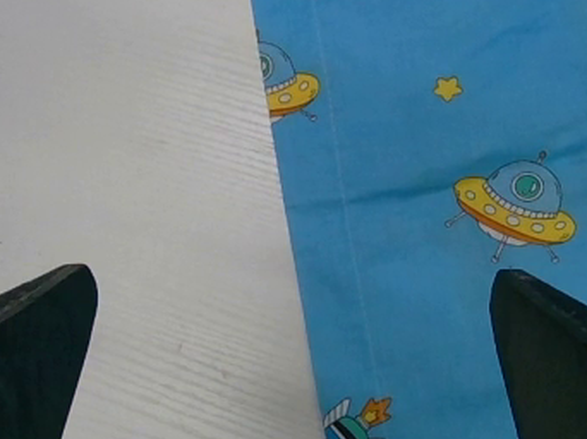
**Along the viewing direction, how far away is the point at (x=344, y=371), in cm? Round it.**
31 cm

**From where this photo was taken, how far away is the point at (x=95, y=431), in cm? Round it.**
32 cm

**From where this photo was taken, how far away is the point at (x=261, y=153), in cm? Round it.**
31 cm

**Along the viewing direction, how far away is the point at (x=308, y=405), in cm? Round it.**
31 cm

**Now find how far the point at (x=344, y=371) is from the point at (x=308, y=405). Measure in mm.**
23 mm

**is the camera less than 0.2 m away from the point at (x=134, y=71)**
no

